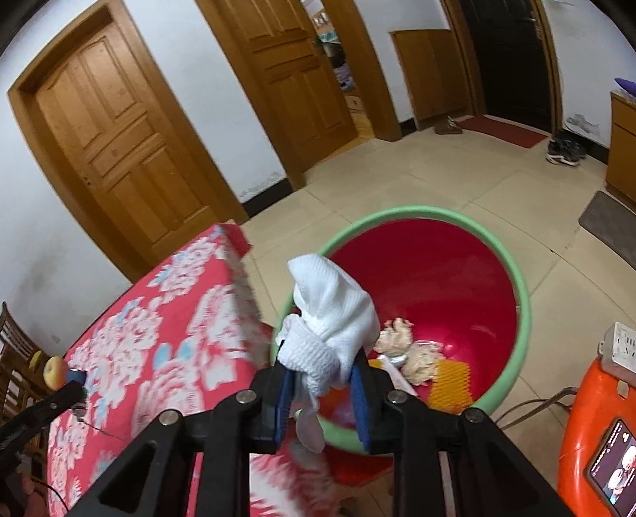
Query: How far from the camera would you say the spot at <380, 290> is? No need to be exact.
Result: Roughly 14 in.
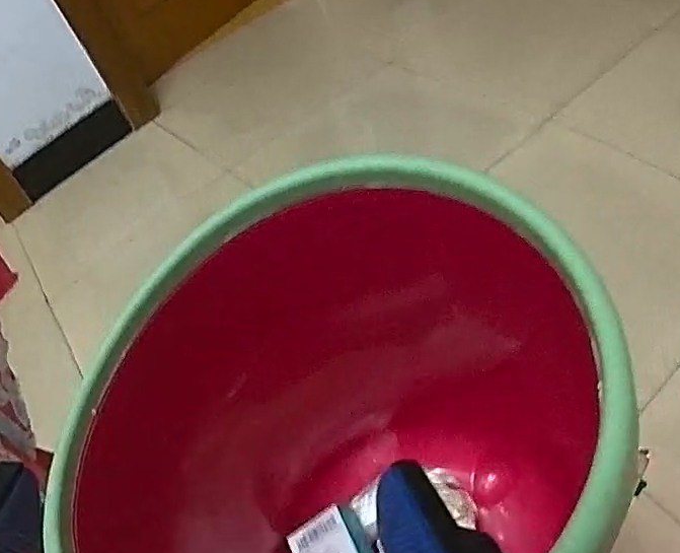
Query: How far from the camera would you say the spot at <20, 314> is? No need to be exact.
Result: Roughly 49 in.
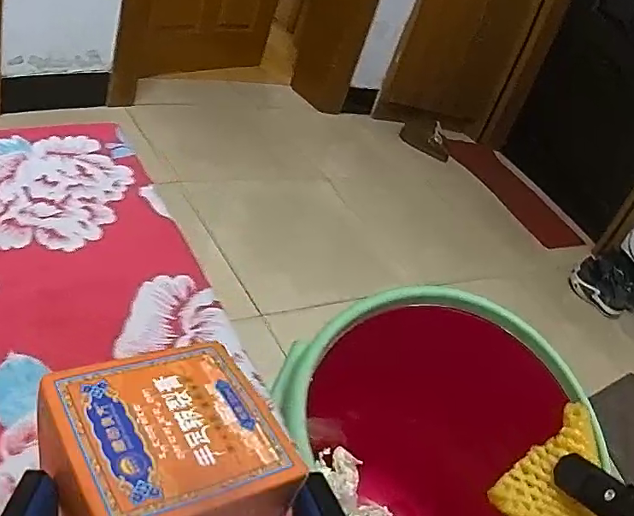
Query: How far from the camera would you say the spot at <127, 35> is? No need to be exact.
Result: Roughly 58 in.
